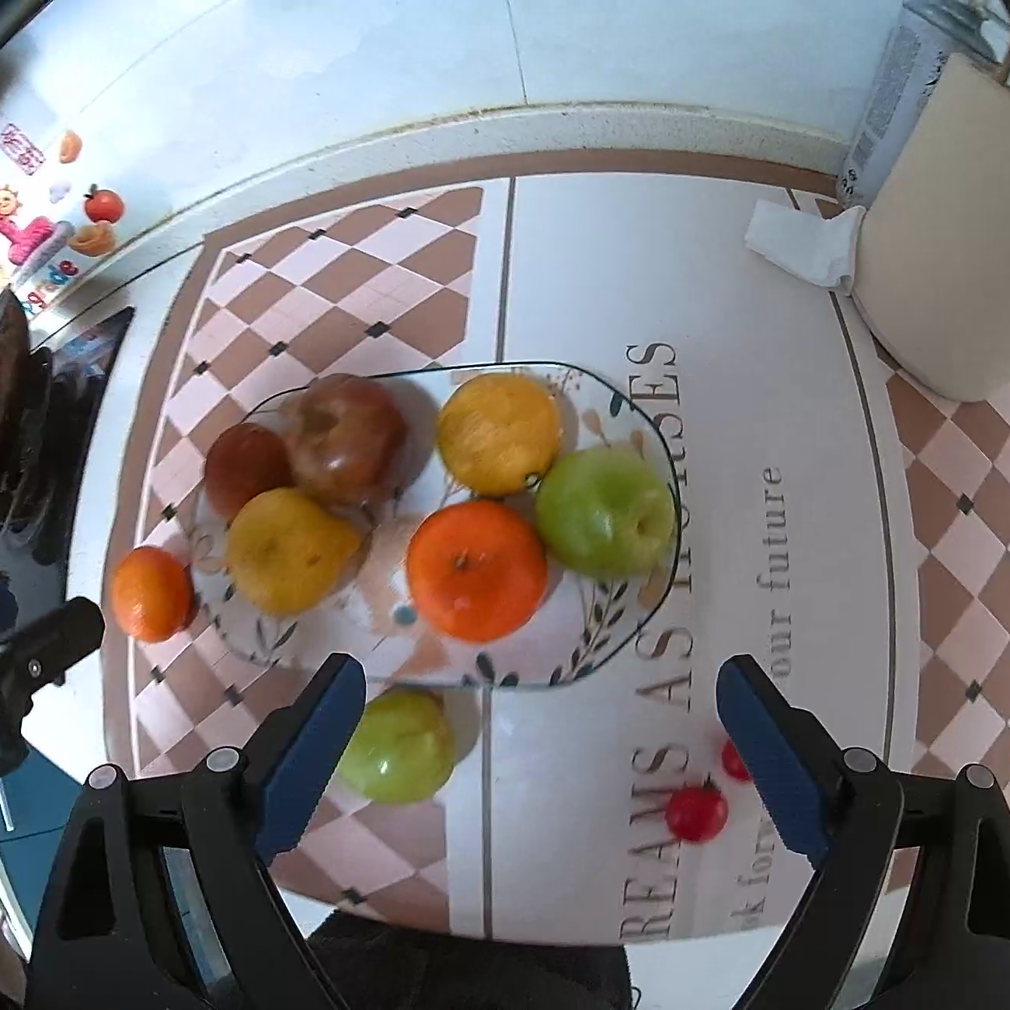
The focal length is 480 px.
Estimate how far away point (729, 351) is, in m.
0.257
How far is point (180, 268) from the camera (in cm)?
34.5
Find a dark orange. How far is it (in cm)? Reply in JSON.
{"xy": [151, 590], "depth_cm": 22.5}
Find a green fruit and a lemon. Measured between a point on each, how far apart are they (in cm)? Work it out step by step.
Green fruit: pixel (604, 510), depth ≈ 18.1 cm
Lemon: pixel (290, 552), depth ≈ 19.4 cm
Difference across the image ≈ 13.7 cm
Depth difference = 19.4 - 18.1 = 1.3 cm
Straight-line distance = √(difference across the image² + depth difference²) = √(13.7² + 1.3²) = 13.8 cm
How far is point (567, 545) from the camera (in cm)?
19.1
